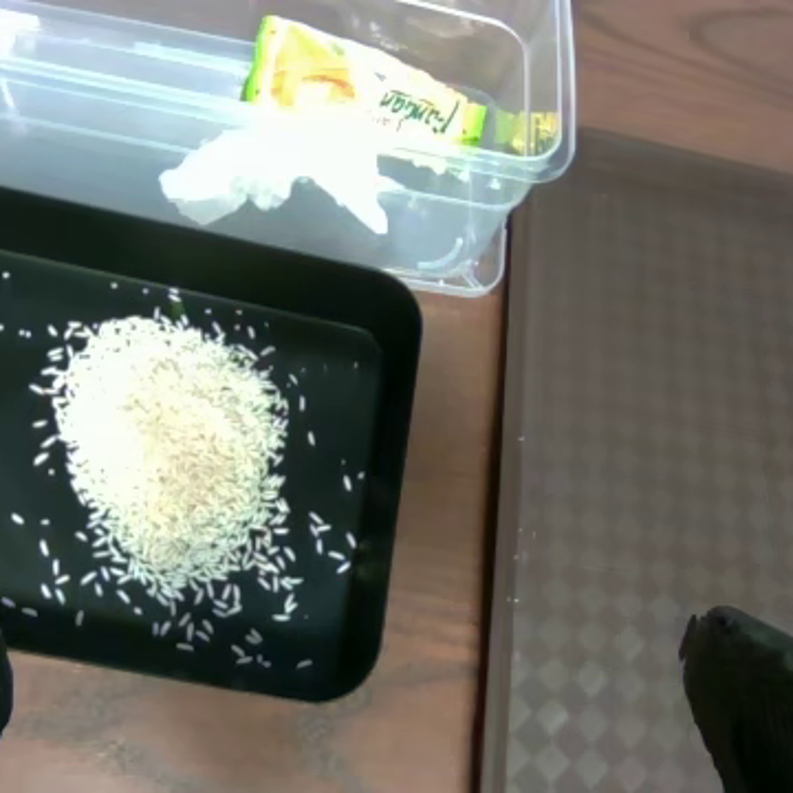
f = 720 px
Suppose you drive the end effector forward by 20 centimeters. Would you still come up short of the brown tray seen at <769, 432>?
yes

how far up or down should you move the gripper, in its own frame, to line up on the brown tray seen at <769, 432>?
down: 11.0 centimeters

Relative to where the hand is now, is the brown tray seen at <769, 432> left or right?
right

